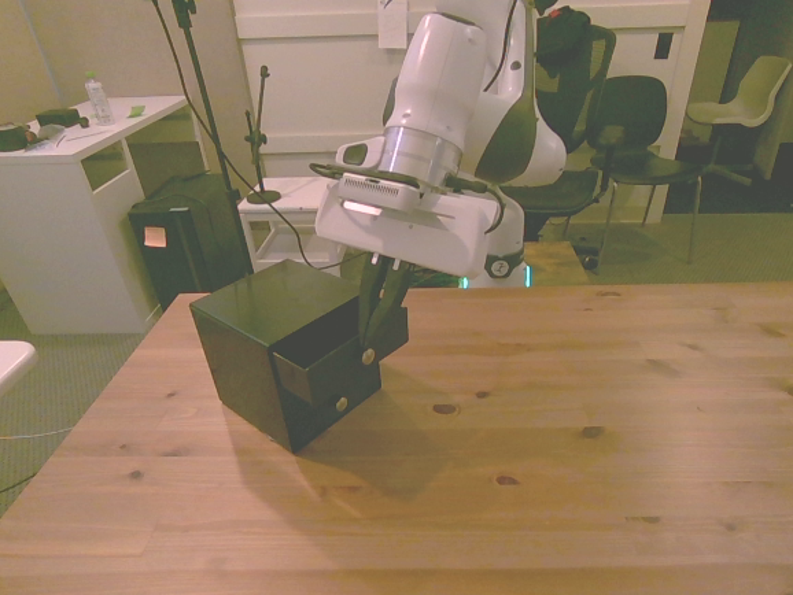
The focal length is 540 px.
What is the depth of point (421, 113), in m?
0.525
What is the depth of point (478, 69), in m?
0.533
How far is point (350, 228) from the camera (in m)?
0.581
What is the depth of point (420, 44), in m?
0.525
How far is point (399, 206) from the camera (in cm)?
55.8
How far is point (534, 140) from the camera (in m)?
0.620
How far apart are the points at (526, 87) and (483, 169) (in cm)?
11.7
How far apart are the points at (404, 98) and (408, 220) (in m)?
0.120
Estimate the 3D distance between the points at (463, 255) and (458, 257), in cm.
0.4
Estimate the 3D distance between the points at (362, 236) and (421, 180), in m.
0.091
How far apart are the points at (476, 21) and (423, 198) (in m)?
0.315
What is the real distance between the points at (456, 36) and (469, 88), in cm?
4.8
